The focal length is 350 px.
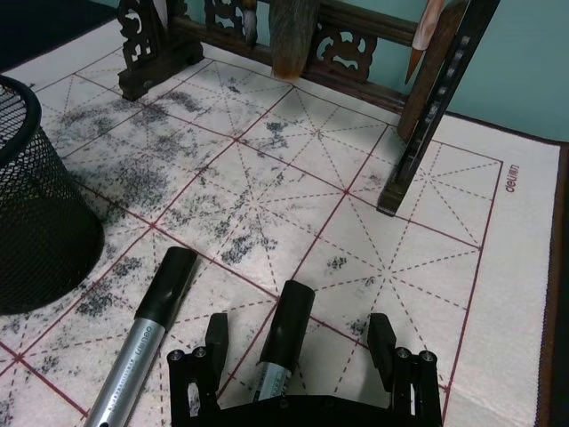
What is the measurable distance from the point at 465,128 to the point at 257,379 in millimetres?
276

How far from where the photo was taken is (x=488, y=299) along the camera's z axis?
0.209 metres

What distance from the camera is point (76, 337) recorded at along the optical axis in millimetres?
187

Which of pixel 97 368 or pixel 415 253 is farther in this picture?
pixel 415 253

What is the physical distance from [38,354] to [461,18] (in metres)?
0.287

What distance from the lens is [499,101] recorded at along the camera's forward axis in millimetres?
308

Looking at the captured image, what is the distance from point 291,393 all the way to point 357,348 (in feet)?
0.141

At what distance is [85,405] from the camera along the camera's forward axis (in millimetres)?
168

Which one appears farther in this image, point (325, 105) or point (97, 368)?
point (325, 105)

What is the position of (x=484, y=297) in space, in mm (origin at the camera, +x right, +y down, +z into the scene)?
(122, 51, 210)

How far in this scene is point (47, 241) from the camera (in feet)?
0.579

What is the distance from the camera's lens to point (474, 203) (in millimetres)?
257

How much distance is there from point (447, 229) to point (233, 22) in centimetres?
22.3

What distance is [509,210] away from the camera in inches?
9.94

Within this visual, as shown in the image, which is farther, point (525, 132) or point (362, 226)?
point (525, 132)

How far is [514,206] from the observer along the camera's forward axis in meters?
0.254

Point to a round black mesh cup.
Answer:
(36, 205)

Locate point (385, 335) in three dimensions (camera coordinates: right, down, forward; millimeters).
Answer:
(43, 52, 147)
